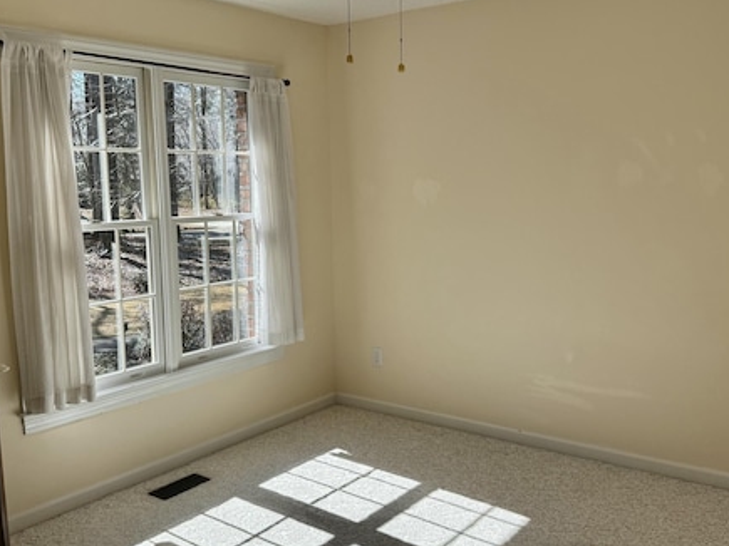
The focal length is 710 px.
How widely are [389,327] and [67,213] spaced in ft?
7.14

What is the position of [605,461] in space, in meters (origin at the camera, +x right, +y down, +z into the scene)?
(1.29, 1.01, 3.83)

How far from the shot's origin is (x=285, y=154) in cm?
427

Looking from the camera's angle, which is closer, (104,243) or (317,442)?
(104,243)

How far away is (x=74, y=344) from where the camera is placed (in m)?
3.22

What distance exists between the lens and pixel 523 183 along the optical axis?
3.95 m

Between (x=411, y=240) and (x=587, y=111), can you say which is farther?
(x=411, y=240)

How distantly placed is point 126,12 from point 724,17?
2.83 m

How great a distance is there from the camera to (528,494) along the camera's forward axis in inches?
136

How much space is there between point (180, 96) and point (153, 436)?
1.82 m

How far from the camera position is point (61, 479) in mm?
3318

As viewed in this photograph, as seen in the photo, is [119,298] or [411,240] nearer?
[119,298]

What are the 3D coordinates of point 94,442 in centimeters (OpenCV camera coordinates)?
(-131, 83, 346)

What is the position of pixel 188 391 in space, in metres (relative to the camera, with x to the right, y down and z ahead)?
(-0.97, 0.65, 3.92)

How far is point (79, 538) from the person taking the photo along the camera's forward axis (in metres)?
3.07

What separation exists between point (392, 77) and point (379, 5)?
0.45m

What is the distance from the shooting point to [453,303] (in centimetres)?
431

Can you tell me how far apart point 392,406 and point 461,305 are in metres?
0.87

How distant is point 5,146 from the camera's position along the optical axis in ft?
9.78

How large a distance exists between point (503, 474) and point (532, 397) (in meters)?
0.55

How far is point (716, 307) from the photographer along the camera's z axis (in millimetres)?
3424
